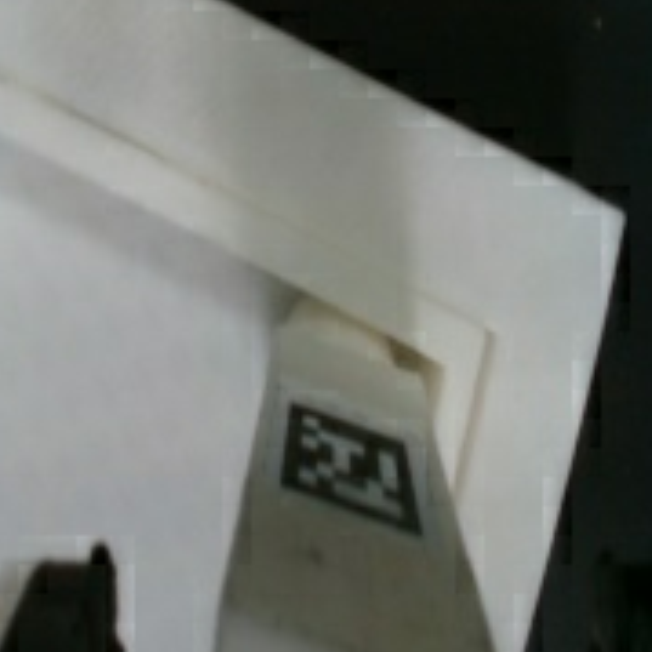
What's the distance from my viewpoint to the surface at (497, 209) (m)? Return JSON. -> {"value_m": 0.116}
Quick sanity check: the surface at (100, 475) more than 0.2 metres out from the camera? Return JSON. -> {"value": false}
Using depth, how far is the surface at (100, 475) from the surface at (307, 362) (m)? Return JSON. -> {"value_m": 0.073}
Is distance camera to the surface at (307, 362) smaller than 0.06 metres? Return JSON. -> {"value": false}
